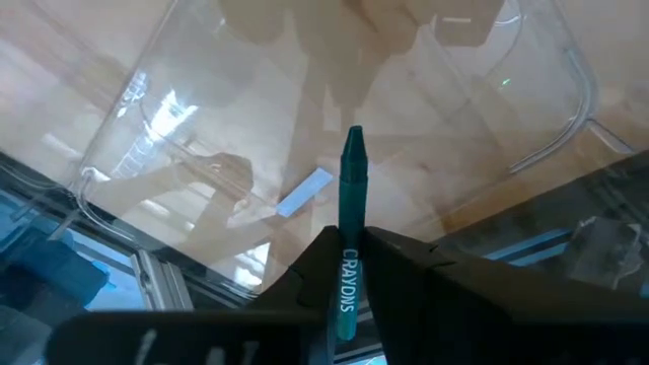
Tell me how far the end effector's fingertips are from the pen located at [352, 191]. 0.021 meters
